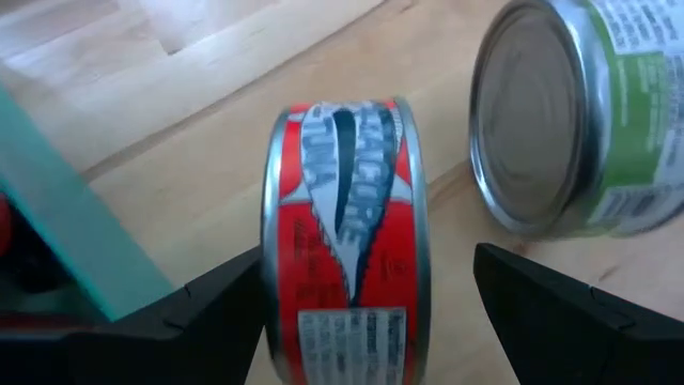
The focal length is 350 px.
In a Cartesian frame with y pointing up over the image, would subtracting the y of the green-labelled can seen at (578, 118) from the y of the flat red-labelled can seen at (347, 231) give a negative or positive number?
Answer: Negative
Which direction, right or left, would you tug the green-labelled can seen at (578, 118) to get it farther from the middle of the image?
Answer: Right
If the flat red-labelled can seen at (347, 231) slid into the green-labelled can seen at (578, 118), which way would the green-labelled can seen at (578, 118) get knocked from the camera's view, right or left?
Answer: Right
